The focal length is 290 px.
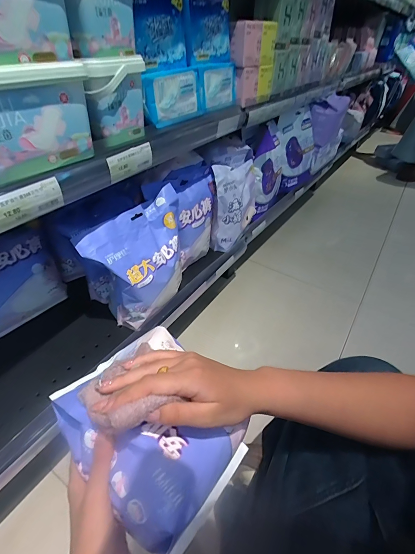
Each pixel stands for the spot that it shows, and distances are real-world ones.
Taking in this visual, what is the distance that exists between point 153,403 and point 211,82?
636 mm

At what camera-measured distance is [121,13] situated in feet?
1.275

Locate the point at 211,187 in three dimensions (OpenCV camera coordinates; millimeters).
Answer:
(9, -222, 727)

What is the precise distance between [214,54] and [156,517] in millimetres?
767

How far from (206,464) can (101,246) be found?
348mm

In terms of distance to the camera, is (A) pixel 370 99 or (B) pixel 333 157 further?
(A) pixel 370 99

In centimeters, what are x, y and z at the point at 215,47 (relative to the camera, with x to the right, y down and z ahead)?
(1.7, -47.8, 61.1)

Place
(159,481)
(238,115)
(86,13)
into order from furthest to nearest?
1. (238,115)
2. (86,13)
3. (159,481)

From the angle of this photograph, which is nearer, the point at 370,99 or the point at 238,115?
the point at 238,115

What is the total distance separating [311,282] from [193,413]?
86.2cm

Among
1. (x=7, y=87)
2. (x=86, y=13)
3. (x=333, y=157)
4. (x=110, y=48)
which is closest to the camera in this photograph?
(x=7, y=87)

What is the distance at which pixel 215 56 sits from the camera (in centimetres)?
62.2

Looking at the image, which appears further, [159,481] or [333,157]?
[333,157]

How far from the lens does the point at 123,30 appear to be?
399 mm

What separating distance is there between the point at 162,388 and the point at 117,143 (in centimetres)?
37.0

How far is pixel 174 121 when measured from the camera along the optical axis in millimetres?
557

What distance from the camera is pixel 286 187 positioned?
3.639 feet

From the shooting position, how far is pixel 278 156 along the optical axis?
39.56 inches

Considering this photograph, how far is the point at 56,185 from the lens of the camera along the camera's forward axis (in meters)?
0.365

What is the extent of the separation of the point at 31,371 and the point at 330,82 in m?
1.351

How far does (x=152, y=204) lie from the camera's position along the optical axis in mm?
576

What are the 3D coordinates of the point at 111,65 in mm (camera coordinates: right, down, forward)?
(-128, -282, 392)

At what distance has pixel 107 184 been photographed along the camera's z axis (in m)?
0.443
